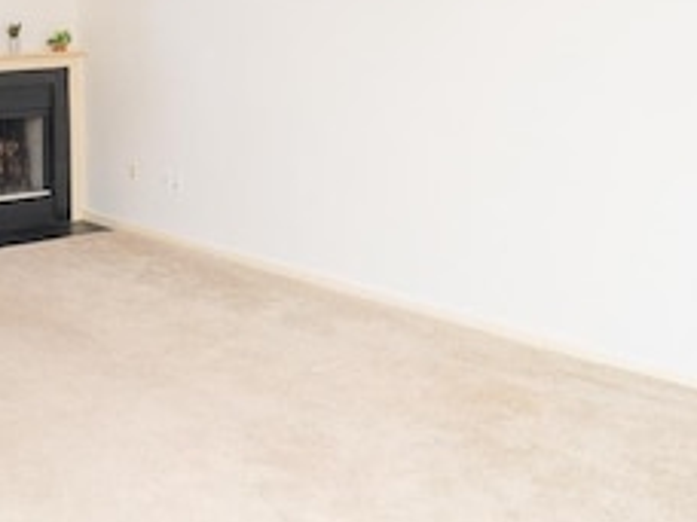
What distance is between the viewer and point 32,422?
3.84 m

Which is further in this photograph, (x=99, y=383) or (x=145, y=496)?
(x=99, y=383)

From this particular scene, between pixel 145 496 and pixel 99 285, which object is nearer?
pixel 145 496

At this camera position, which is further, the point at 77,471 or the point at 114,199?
the point at 114,199

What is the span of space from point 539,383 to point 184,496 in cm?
156

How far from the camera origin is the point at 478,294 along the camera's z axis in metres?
5.09

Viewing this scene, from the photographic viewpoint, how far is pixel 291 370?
4.45 metres

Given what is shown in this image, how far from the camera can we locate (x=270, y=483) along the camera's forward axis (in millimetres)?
3438

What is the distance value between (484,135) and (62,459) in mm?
2244

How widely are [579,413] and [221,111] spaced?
9.12 feet

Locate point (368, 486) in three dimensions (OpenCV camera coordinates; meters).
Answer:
(0.05, 0.63, 3.45)

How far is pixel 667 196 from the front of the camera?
173 inches

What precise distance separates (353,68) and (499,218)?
1023 mm

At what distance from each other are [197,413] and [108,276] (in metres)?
1.97

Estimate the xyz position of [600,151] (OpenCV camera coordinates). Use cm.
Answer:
(92, -41, 456)

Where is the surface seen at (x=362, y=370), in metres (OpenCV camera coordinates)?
(0.04, 0.40, 4.48)

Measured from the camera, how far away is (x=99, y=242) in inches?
256

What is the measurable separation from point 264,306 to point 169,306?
41 cm

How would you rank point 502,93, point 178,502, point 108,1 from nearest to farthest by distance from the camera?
point 178,502 < point 502,93 < point 108,1

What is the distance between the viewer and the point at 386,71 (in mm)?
5275

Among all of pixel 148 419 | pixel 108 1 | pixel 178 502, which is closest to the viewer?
pixel 178 502

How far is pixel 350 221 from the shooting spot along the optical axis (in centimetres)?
558

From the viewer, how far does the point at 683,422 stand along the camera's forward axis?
4046mm
